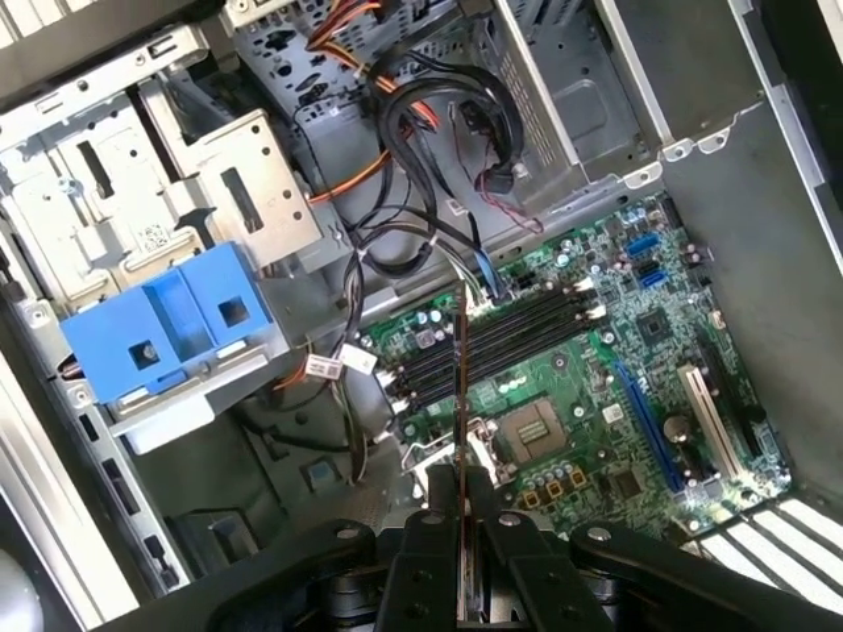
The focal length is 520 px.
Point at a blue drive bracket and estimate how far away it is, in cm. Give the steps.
Pixel: (145, 336)
Edge pixels: (83, 370), (255, 287)
Apparent size = √((255 − 83)² + (370 − 287)²) = 191 px
Actual size ≈ 8.3 cm
Distance from the camera = focal length × actual size ÷ apparent size = 520 × 8.3 ÷ 191 = 22.6 cm
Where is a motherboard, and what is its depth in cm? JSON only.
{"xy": [615, 411], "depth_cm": 37.7}
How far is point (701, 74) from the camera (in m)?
0.28
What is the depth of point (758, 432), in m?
0.38
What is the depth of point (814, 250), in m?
0.26
